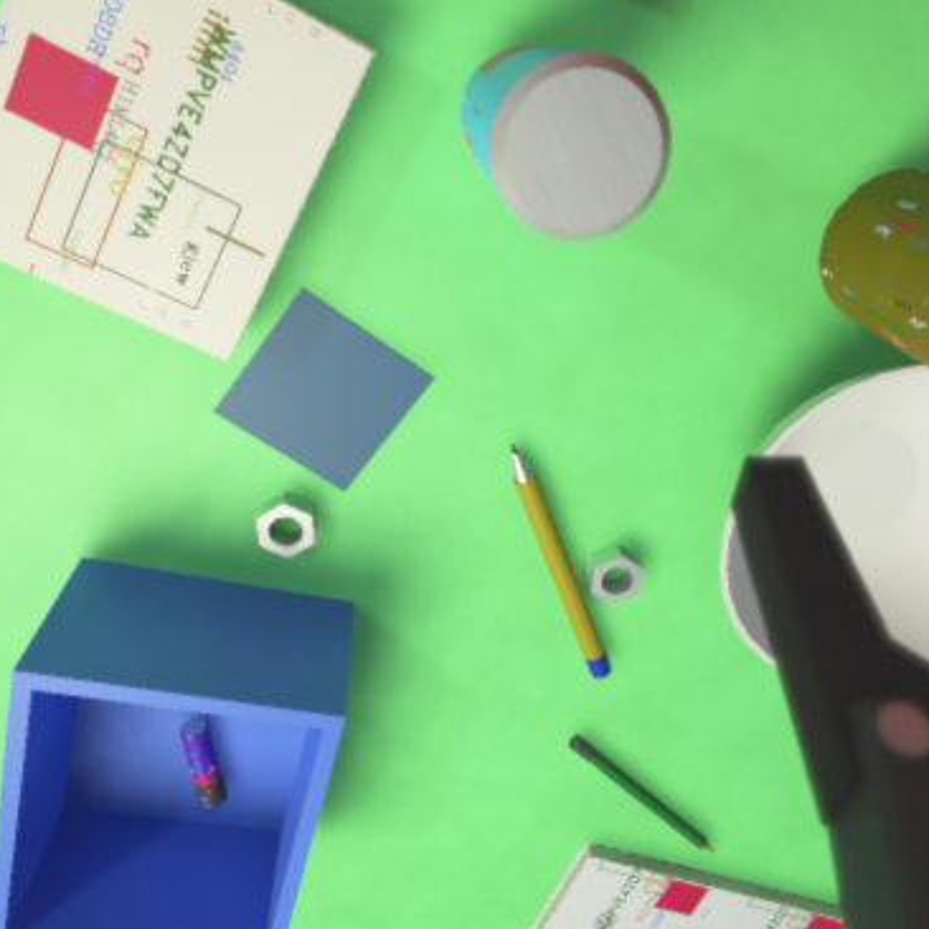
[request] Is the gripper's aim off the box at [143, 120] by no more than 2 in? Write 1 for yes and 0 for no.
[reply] 0
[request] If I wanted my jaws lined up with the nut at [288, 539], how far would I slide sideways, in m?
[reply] Probably 0.073 m left.
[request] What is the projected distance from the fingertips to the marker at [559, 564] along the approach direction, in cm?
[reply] That'd be 19.4 cm.
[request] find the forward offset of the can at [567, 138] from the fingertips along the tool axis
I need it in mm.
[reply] About 157 mm, forward only.
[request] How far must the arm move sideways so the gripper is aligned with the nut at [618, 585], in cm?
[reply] From here, 9.3 cm right.
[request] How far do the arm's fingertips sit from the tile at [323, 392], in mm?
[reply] Estimated at 305 mm.
